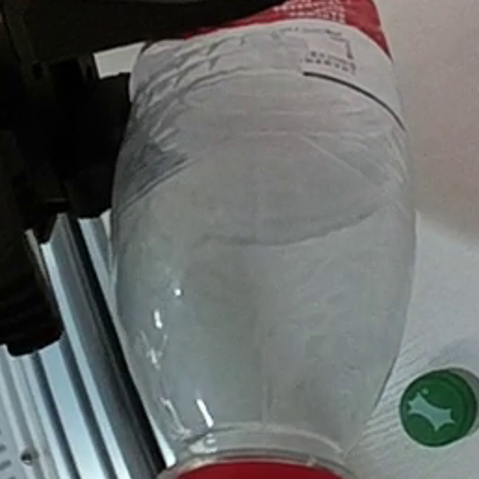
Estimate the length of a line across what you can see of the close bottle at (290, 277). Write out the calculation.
Real size ≈ 6.1 cm
Endpoints: (116, 277), (411, 277)
Size in the image = 411 − 116 = 295 px
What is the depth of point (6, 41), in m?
0.161
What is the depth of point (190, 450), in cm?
10.0
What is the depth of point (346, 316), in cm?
11.3
